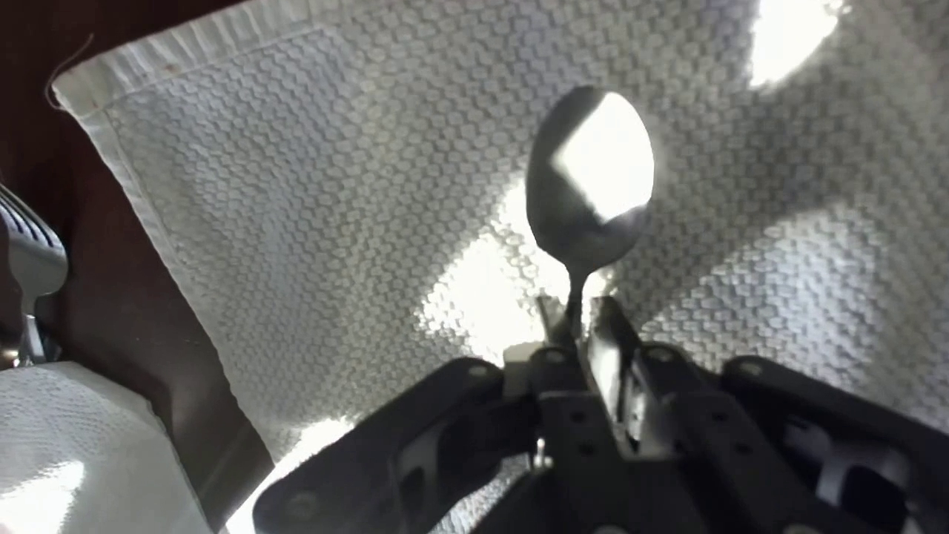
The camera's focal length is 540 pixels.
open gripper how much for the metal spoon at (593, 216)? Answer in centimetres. about 3.2 centimetres
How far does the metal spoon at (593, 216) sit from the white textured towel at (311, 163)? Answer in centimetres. about 9.0 centimetres
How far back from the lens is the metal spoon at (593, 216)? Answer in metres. about 0.140 metres
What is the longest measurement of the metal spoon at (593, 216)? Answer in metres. about 0.049 metres
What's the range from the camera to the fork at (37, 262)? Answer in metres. about 0.223 metres
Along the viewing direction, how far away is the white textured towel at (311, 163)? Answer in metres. about 0.171 metres
